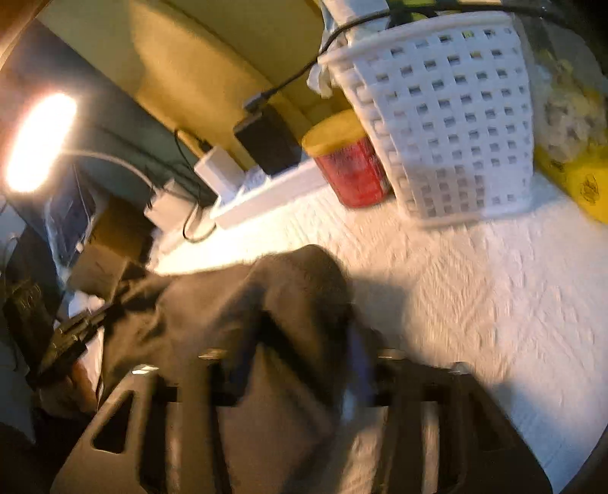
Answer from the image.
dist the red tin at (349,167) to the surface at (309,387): 5.2 inches
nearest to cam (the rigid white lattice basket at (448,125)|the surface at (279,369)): the rigid white lattice basket at (448,125)
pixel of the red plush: not in view
